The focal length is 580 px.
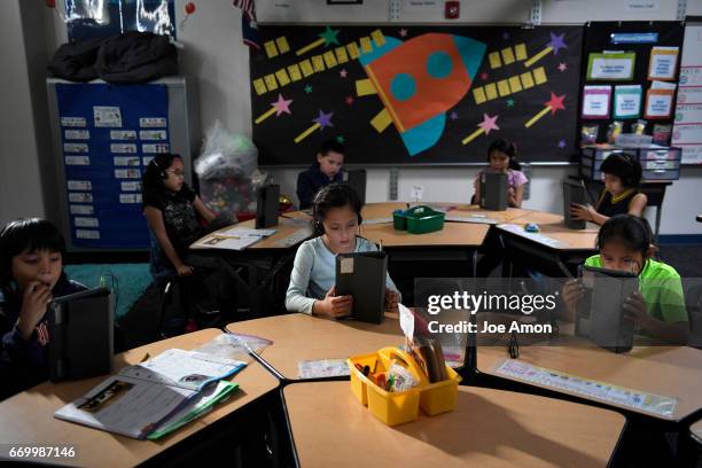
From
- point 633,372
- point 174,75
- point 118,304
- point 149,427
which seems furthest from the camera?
point 174,75

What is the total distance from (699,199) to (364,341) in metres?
4.91

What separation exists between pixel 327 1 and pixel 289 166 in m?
1.46

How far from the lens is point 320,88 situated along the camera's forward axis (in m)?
5.19

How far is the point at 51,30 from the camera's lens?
5145 millimetres

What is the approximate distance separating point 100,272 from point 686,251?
17.0ft

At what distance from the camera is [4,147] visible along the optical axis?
507 cm

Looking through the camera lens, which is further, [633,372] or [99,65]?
[99,65]

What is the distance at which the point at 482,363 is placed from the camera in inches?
67.1

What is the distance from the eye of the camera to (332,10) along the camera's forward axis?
502 centimetres

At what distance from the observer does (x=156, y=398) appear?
1478mm

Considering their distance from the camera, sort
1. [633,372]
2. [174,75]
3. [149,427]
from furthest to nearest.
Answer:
1. [174,75]
2. [633,372]
3. [149,427]

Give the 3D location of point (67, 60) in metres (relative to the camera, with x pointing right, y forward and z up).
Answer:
(-2.37, 4.86, 1.45)

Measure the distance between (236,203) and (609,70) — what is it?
11.5ft

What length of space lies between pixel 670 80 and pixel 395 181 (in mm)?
2608

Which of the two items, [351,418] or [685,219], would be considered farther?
[685,219]

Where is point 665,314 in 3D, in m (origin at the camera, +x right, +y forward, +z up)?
(1.02, 1.89, -0.26)

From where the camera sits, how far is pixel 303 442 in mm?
1311

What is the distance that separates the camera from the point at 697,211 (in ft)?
18.1

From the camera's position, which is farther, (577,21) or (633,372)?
(577,21)

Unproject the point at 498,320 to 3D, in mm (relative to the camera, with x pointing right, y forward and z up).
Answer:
(489, 1934, -287)

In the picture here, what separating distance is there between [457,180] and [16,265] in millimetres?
4160

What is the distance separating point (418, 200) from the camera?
434cm
